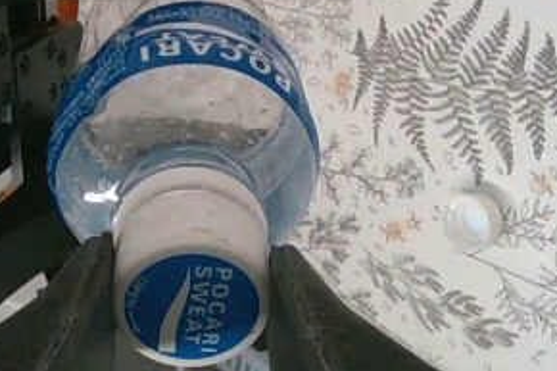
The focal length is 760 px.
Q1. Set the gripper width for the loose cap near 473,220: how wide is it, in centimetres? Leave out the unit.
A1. 3.3

